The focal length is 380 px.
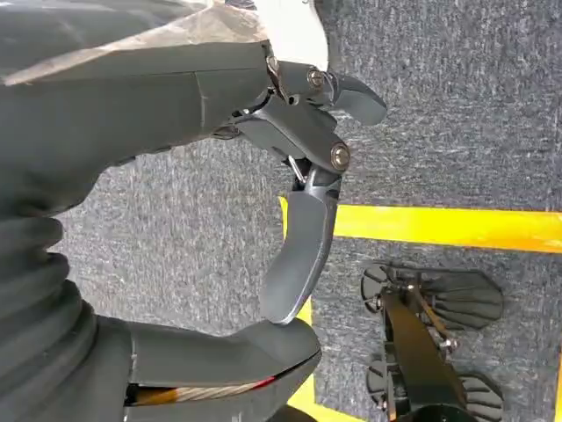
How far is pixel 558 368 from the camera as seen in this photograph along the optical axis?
0.53 metres

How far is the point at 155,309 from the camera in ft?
3.50

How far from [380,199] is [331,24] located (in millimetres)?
323

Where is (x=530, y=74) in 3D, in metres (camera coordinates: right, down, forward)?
(0.358, -0.197, 0.501)

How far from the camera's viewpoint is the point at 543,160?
0.50 m

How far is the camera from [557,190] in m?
0.50

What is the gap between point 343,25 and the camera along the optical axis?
0.65m

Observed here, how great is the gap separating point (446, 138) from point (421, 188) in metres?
0.09

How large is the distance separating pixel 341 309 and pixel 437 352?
0.36 m

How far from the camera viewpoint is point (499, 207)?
0.55 metres

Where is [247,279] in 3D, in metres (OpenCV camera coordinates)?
(-0.074, 0.155, 0.868)

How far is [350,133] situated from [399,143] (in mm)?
93

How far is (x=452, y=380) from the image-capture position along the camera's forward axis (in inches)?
12.75

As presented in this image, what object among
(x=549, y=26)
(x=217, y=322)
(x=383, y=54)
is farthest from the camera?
(x=217, y=322)

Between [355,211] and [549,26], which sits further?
[355,211]

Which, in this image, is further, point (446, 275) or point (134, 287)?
point (134, 287)

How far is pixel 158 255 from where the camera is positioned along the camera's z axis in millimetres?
1027

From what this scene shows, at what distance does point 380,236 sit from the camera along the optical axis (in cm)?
66.1

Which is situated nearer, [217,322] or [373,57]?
[373,57]

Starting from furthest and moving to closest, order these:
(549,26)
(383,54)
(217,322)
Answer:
(217,322)
(383,54)
(549,26)

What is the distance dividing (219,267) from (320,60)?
1.694 feet

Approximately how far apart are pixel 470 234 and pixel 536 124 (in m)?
0.19

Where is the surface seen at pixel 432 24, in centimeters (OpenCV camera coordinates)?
(23.9, -29.5, 56.9)
